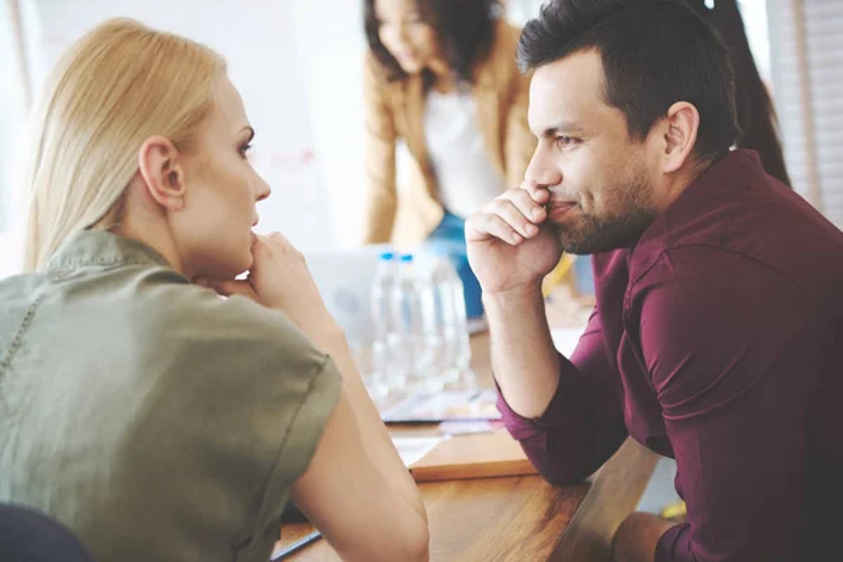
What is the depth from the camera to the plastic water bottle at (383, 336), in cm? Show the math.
Edge pixels: (383, 251), (383, 403)
Actual size across the line of sight ≈ 33.5 cm
Size in the image = 403 - 251 = 152 px
Focal length ≈ 920 px
Depth = focal length · actual size / size in the image = 920 · 33.5 / 152 = 202.8 cm
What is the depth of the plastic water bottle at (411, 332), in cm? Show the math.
Edge pixels: (411, 254), (411, 391)
Actual size across the line of sight ≈ 31.3 cm
Size in the image = 391 - 254 = 137 px
Depth = focal length · actual size / size in the image = 920 · 31.3 / 137 = 210.2 cm
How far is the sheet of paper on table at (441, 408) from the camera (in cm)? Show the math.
Edge pixels: (382, 414), (498, 409)
Actual size across the line of sight ≈ 20.2 cm
Size in the image = √((498 - 382)² + (414 - 409)²) = 116 px
Depth = focal length · actual size / size in the image = 920 · 20.2 / 116 = 160.2 cm
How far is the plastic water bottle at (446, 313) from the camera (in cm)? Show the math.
Edge pixels: (438, 255), (460, 389)
Actual size across the line of sight ≈ 31.2 cm
Size in the image = √((460 - 438)² + (389 - 255)²) = 136 px
Depth = focal length · actual size / size in the image = 920 · 31.2 / 136 = 211.1 cm
